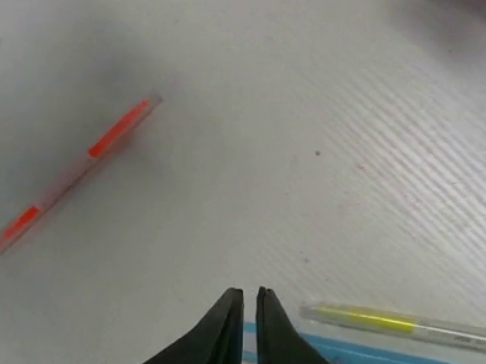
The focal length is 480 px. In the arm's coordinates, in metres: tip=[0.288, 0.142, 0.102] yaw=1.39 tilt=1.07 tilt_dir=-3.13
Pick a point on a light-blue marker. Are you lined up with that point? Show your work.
Light-blue marker: at (381, 359)
Where the gripper would land if lowered vertically: (317, 308)
Error right in the image ≈ 0.030 m
Error up in the image ≈ -0.022 m
Image right, in the arm's axes = (cos(yaw), sin(yaw)) = (cos(1.39), sin(1.39)) = (0.180, 0.984)
Image up, in the arm's axes = (-sin(yaw), cos(yaw)) = (-0.984, 0.180)
Move = error right × image right + error up × image up = 0.030 × (0.180, 0.984) + (-0.022) × (-0.984, 0.180) = (0.027, 0.026) m
Goal = tip + move = (0.288, 0.142) + (0.027, 0.026) = (0.315, 0.168) m
Distance to move = √(0.027² + 0.026²) = 0.037 m
Lined up (within 0.02 m)? 0.037 ≥ 0.02, so no
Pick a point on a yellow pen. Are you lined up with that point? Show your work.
Yellow pen: at (480, 341)
Where the gripper would land if lowered vertically: (317, 308)
Error right in the image ≈ 0.072 m
Error up in the image ≈ -0.013 m
Image right, in the arm's axes = (cos(yaw), sin(yaw)) = (cos(1.39), sin(1.39)) = (0.180, 0.984)
Image up, in the arm's axes = (-sin(yaw), cos(yaw)) = (-0.984, 0.180)
Move = error right × image right + error up × image up = 0.072 × (0.180, 0.984) + (-0.013) × (-0.984, 0.180) = (0.026, 0.069) m
Goal = tip + move = (0.288, 0.142) + (0.026, 0.069) = (0.314, 0.211) m
Distance to move = √(0.026² + 0.069²) = 0.074 m
Lined up (within 0.02 m)? 0.074 ≥ 0.02, so no
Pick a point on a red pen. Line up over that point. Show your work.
Red pen: at (74, 179)
Where the gripper would land if lowered vertically: (317, 308)
Error right in the image ≈ -0.150 m
Error up in the image ≈ 0.077 m
Image right, in the arm's axes = (cos(yaw), sin(yaw)) = (cos(1.39), sin(1.39)) = (0.180, 0.984)
Image up, in the arm's axes = (-sin(yaw), cos(yaw)) = (-0.984, 0.180)
Move = error right × image right + error up × image up = -0.150 × (0.180, 0.984) + 0.077 × (-0.984, 0.180) = (-0.103, -0.134) m
Goal = tip + move = (0.288, 0.142) + (-0.103, -0.134) = (0.185, 0.008) m
Distance to move = √((-0.103)² + (-0.134)²) = 0.169 m
Already lined up (within 0.02 m)? 0.169 ≥ 0.02, so no
